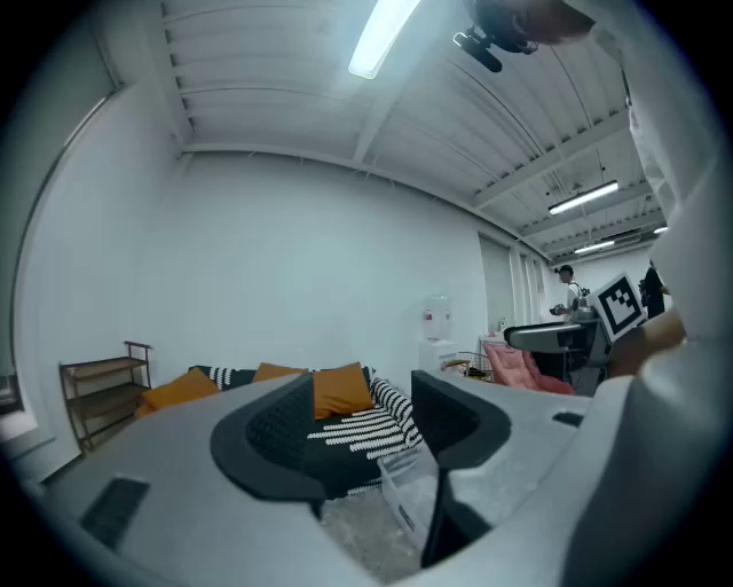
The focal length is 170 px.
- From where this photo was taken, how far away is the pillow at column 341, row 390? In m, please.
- 1.1 metres
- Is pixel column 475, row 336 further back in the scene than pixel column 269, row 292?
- Yes
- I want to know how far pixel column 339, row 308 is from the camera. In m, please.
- 1.6 metres
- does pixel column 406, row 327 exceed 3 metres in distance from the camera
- No
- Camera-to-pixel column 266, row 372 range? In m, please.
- 1.1 metres
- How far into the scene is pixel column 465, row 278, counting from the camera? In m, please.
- 2.3 metres
